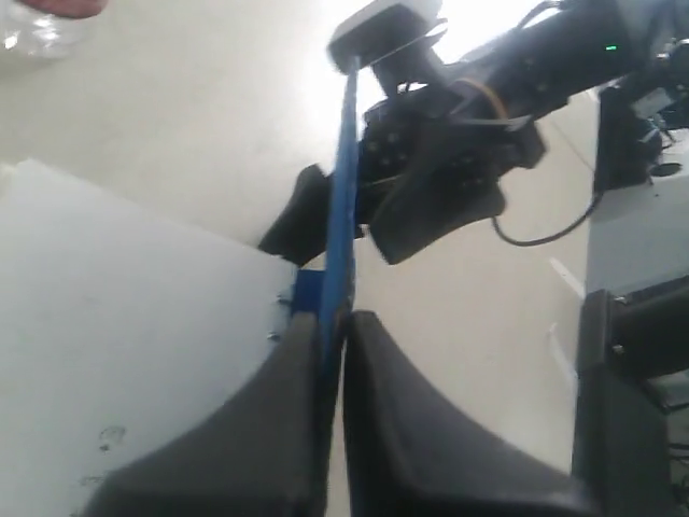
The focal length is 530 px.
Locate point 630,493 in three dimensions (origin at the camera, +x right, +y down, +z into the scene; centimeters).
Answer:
(23.3, 20.9, 43.2)

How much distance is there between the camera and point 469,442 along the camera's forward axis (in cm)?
6.9

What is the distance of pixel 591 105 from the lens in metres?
0.955

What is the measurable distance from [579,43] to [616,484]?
35.6 centimetres

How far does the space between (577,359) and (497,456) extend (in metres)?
0.488

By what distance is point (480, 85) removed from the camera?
25.8 centimetres

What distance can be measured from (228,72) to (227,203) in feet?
0.379

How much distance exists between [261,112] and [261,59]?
0.057 meters

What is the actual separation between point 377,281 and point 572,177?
458 millimetres

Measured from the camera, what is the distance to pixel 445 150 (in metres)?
0.240

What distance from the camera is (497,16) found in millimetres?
813

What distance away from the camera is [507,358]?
0.435 m

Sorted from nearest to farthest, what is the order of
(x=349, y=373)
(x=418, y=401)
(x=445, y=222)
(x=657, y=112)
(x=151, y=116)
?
(x=418, y=401), (x=349, y=373), (x=445, y=222), (x=151, y=116), (x=657, y=112)

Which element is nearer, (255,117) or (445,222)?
(445,222)

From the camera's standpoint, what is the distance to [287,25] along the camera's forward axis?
464mm

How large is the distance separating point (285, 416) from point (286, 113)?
35.2 cm

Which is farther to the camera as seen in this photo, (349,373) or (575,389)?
(575,389)

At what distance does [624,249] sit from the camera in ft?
4.291

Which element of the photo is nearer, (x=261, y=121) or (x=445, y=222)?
(x=445, y=222)

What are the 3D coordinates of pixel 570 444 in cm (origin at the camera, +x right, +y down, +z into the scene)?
(18.5, 17.0, 43.4)

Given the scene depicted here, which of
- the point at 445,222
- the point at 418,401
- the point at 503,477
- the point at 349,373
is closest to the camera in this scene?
the point at 503,477

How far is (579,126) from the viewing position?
847mm

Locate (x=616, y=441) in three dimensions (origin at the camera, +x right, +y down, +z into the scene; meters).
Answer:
(0.232, 0.175, 0.454)
